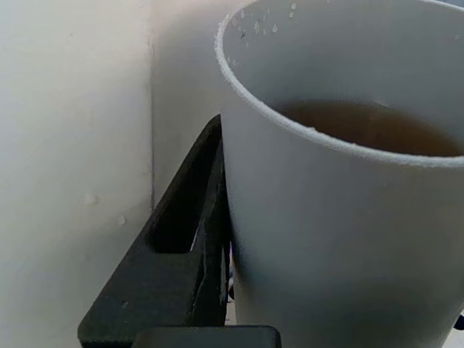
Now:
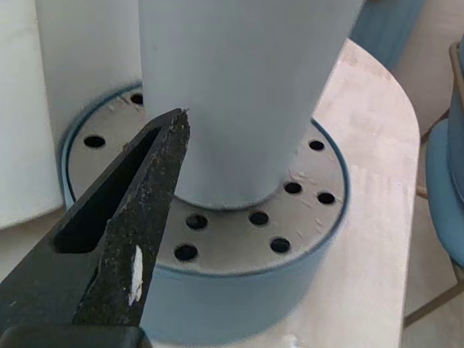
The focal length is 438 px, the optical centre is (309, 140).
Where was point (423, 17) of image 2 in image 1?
hidden
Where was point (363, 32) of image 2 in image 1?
hidden
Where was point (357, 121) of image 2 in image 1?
hidden
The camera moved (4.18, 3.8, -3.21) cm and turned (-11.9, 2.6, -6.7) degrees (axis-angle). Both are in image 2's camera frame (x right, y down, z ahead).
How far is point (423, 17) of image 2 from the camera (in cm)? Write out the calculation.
Same point in image 1: hidden, so can't triangulate
Depth by eye ≈ 117.6 cm
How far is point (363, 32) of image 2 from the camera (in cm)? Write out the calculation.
Same point in image 1: hidden, so can't triangulate
Depth by eye ≈ 119.4 cm
